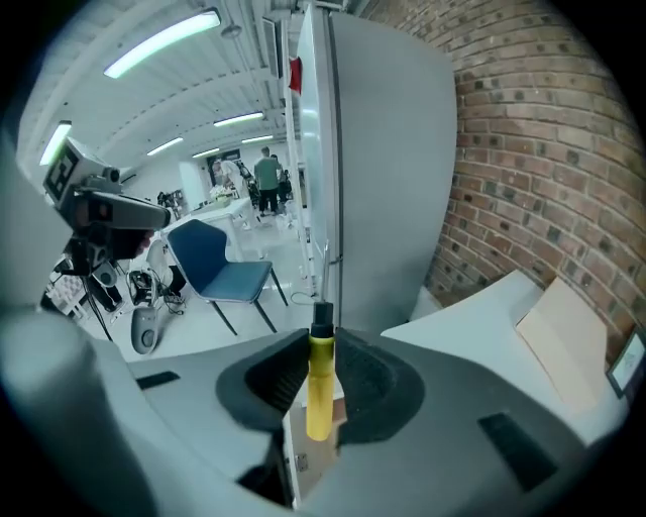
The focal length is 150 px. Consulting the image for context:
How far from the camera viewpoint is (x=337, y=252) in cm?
51.8

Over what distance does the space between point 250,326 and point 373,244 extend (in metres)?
1.12

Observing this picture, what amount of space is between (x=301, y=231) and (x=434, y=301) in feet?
3.06

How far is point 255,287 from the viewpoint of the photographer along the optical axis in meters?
0.84

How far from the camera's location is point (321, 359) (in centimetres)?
10.9

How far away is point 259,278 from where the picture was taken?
0.91 m

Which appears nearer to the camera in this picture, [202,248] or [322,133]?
[322,133]

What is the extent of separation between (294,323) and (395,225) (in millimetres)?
985

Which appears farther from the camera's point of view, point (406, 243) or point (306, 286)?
point (306, 286)

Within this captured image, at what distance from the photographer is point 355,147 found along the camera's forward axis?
1.187 feet

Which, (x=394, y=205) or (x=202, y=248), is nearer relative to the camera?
(x=394, y=205)

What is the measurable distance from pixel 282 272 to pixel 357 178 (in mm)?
1449

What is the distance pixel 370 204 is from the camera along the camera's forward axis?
45.7cm

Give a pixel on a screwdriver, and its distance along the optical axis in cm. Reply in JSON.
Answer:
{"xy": [320, 389], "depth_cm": 10.9}

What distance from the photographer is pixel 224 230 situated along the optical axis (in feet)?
3.32

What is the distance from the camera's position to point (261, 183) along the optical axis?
348.0cm

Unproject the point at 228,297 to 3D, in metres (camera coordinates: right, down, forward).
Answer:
(-0.512, 0.225, 0.776)

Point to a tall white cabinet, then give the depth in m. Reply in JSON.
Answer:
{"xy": [389, 173], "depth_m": 0.414}

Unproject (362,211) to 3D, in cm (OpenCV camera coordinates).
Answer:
(13.8, -14.6, 46.3)
